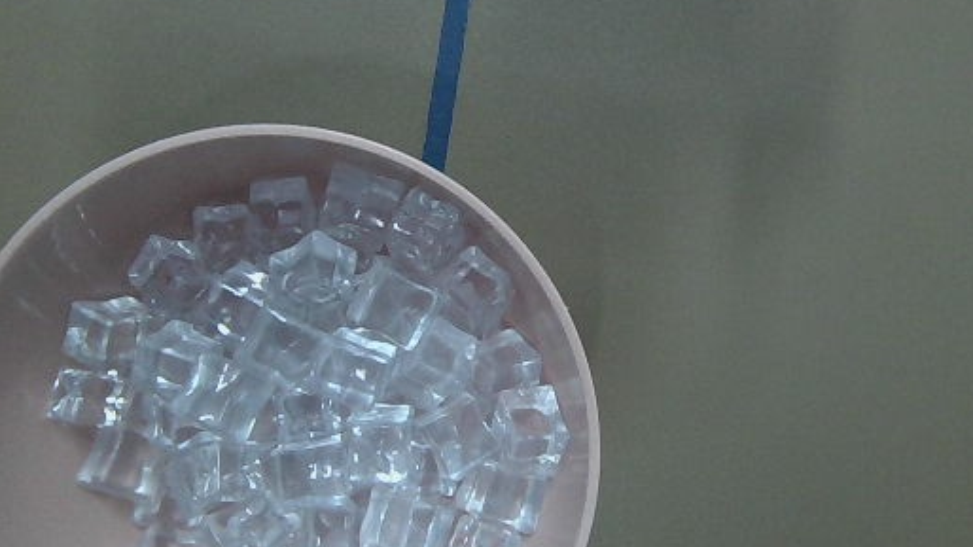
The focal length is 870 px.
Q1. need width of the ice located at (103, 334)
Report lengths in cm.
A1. The ice located at (103, 334): about 2.3 cm.

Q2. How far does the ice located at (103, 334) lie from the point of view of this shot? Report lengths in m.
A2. Approximately 0.310 m.

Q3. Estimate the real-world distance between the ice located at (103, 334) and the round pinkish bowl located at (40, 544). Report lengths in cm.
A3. 7.3 cm or so.

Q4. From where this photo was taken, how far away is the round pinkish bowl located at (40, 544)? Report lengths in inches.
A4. Roughly 11.7 in from the viewpoint.

